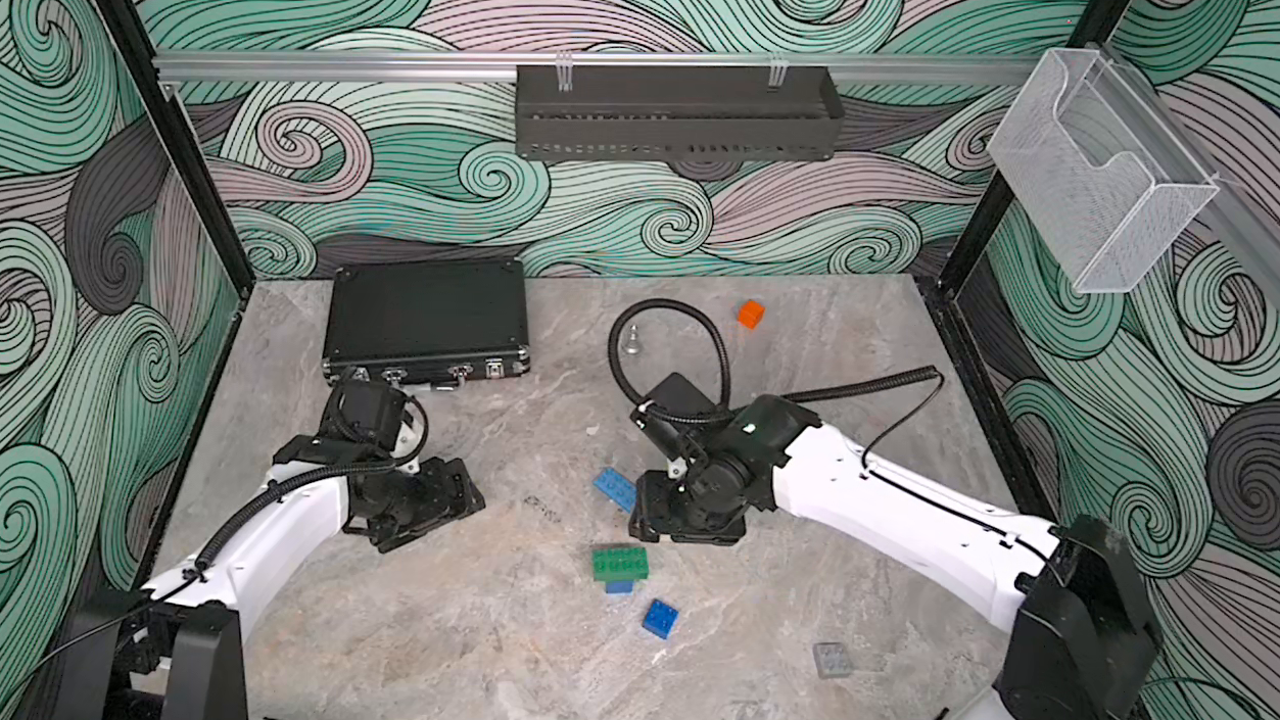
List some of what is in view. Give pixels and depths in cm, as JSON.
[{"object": "dark green lego brick", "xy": [609, 565], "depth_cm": 86.6}, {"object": "grey lego plate", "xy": [833, 659], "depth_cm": 83.1}, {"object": "black hard case", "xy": [468, 309], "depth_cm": 109.1}, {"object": "blue lego brick", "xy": [659, 618], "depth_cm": 86.1}]
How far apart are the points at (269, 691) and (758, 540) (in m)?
0.604
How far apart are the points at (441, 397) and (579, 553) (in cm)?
31.5
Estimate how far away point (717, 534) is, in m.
0.734
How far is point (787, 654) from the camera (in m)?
0.858
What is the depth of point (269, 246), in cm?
123.2
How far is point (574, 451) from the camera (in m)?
1.030
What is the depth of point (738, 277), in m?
1.257
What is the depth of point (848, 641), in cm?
86.1
